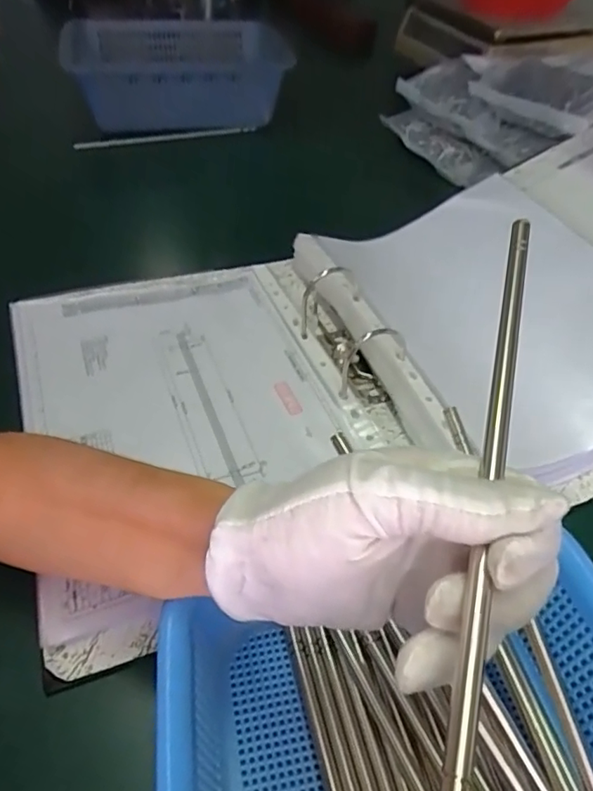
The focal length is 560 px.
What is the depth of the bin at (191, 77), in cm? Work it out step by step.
Edge pixels: (59, 63), (294, 63)
Actual size ≈ 32.8 cm
Apparent size = 294 - 59 = 235 px
Distance = focal length * actual size / apparent size = 560 * 32.8 / 235 = 78.2 cm
